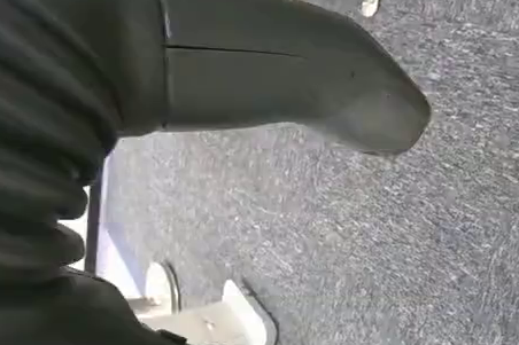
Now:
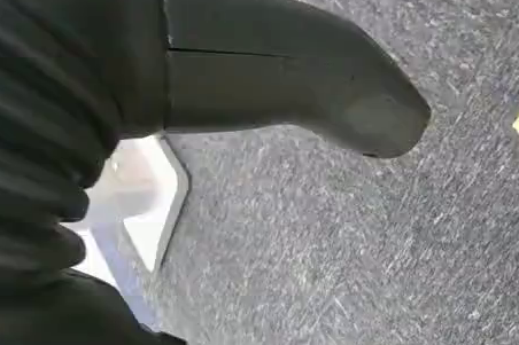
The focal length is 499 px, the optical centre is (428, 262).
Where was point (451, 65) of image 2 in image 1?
[504, 158]
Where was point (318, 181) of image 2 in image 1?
[396, 300]
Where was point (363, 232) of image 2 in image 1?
[449, 340]
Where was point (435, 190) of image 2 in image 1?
[514, 281]
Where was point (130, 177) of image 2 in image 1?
[224, 335]
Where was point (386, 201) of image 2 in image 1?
[466, 303]
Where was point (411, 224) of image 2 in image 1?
[496, 321]
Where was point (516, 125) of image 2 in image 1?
out of view
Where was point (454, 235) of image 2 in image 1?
out of view
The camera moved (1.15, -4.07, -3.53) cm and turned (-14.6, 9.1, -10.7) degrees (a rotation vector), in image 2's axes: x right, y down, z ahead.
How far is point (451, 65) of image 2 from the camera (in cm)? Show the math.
In image 1: (504, 158)
Lens distortion: small
Corrected for the turn = (504, 158) rotated by (14.6, -9.1, 10.7) degrees = (459, 28)
Parallax in y = 28 − 65 = -37 px
Pixels from centre = 28 − 262 = -234 px
Depth = (focal length × move down − pixels from centre × move ahead) / parallax = (499 × (-4.07) − (-234) × (-3.53)) / (-37) = (-2030.93 − 826.02) / (-37) = -2856.95 / (-37) = 77.2 cm
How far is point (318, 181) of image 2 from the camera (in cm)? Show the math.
In image 1: (396, 300)
Lens distortion: small
Corrected for the turn = (396, 300) rotated by (14.6, -9.1, 10.7) degrees = (319, 157)
Parallax in y = 157 − 181 = -24 px
Pixels from centre = 157 − 262 = -105 px
Depth = (focal length × move down − pixels from centre × move ahead) / parallax = (499 × (-4.07) − (-105) × (-3.53)) / (-24) = (-2030.93 − 370.65) / (-24) = -2401.58 / (-24) = 100.1 cm
